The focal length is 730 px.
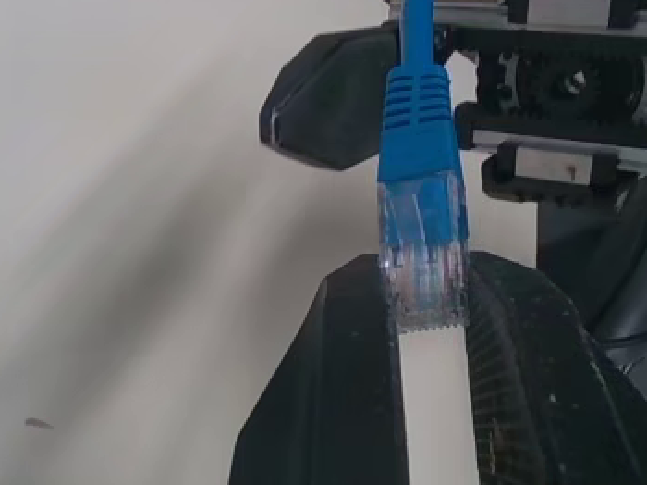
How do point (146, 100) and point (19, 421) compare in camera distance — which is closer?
point (19, 421)

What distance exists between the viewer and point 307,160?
0.168 metres

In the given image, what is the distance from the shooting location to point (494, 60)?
0.186 m

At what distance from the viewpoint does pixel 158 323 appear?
25.4cm

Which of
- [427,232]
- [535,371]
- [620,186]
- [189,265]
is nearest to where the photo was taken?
[535,371]

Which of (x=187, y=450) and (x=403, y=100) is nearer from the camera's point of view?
(x=403, y=100)

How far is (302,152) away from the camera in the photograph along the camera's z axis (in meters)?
0.164

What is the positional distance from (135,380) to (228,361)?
0.117 ft

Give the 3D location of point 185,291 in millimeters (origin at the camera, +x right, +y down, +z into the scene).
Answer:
(-50, 18, 270)

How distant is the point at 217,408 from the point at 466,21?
14.4cm

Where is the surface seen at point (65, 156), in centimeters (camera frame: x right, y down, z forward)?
(-9.9, -3.3, 28.4)

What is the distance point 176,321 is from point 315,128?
0.390ft

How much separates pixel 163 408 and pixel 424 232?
0.160 meters

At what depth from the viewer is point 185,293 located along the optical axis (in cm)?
27.0

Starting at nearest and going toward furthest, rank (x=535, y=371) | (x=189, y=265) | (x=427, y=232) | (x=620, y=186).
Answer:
1. (x=535, y=371)
2. (x=427, y=232)
3. (x=620, y=186)
4. (x=189, y=265)

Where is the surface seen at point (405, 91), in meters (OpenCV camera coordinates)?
(0.012, -0.022, 0.107)

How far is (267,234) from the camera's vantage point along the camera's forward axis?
31.6 centimetres

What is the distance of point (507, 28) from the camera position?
17.8 cm

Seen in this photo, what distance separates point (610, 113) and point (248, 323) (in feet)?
0.504

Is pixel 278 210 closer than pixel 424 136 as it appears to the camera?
No

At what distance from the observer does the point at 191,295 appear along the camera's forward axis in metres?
0.271

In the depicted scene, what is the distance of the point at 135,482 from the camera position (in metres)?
0.211
